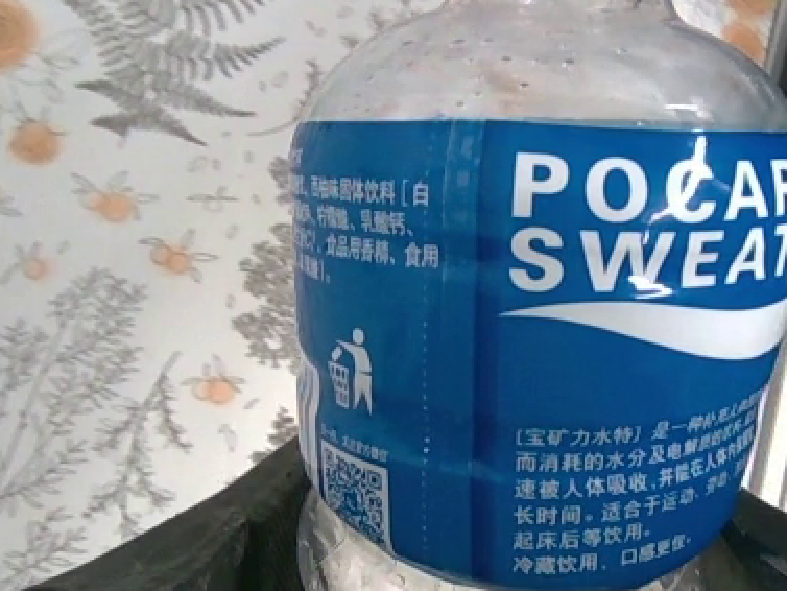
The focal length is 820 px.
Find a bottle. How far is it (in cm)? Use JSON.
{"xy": [547, 180], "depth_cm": 7.3}
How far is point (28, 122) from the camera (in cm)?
36.0
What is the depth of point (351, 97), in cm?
8.4
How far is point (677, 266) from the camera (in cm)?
7.7
